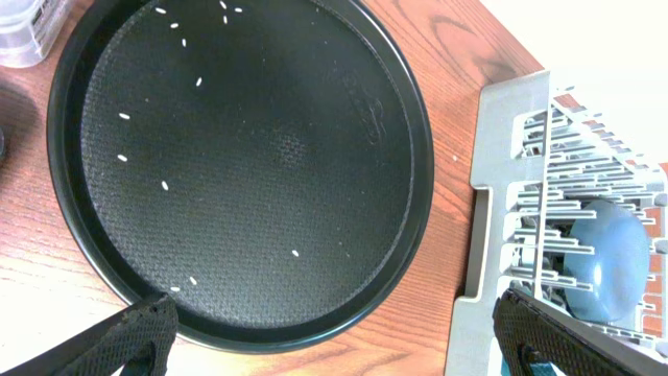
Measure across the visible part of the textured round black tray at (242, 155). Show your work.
True size ~ 36.4 cm
Opposite edges: (52, 175), (432, 175)
Size in the image = 432 - 52 = 380 px
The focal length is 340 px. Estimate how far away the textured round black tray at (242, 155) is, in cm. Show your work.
Distance = focal length * true size / size in the image = 340 * 36.4 / 380 = 32.6 cm
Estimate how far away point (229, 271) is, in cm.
28.7
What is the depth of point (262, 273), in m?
0.303
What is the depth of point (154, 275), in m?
0.256
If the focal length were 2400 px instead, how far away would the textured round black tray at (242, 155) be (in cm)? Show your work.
Distance = focal length * true size / size in the image = 2400 * 36.4 / 380 = 229.9 cm
